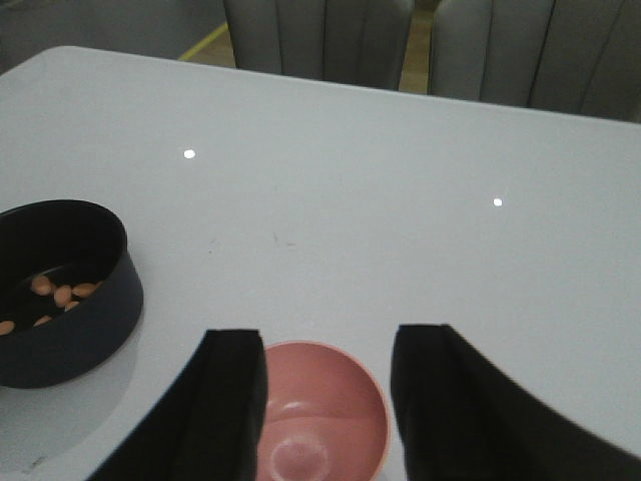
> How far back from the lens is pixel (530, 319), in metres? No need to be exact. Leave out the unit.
0.49
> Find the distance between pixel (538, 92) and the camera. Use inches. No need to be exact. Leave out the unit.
46
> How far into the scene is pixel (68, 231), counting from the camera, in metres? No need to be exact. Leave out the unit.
0.52
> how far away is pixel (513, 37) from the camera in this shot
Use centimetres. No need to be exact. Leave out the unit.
112
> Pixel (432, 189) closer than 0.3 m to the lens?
Nope
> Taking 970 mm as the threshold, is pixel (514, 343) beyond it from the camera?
Nope
